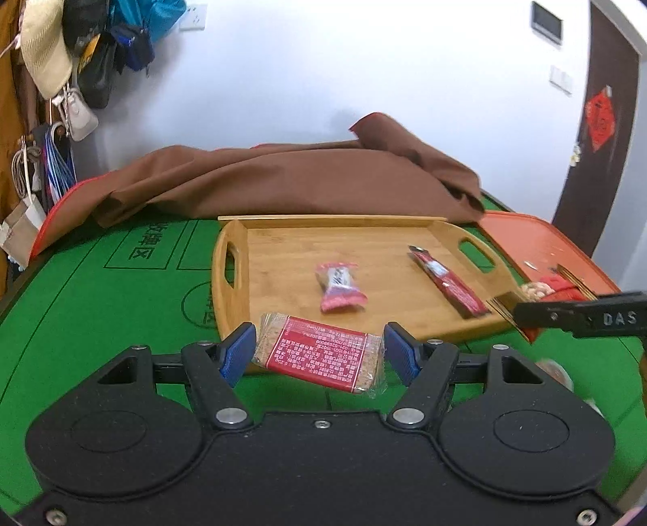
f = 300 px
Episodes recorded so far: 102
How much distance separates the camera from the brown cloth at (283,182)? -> 46.8 cm
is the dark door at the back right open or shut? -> Looks shut
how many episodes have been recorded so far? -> 102 episodes have been recorded so far.
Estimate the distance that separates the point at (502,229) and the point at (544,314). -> 46.8 cm
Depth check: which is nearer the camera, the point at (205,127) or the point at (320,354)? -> The point at (320,354)
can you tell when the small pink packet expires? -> No, I can't tell its expiry date from this photo.
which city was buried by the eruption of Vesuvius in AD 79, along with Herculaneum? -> Pompeii
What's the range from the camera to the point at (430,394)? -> 6.8 cm
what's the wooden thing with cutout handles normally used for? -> It's a tray, used for carrying or serving food and drinks.
